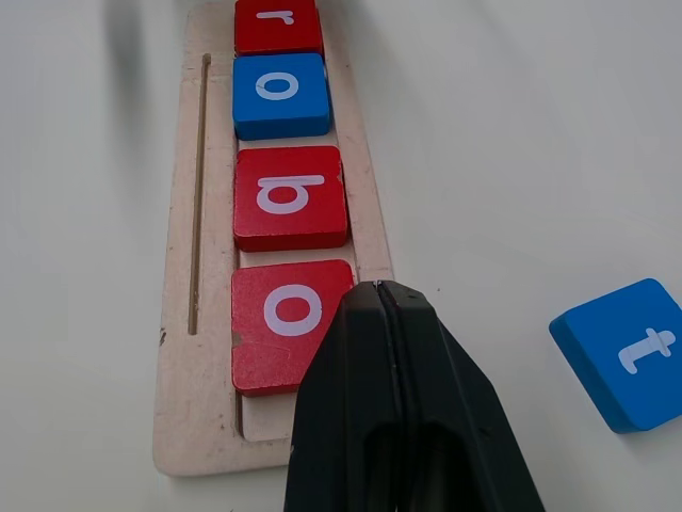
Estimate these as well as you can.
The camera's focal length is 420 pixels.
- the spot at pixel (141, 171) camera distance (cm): 14.0
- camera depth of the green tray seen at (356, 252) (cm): not in frame
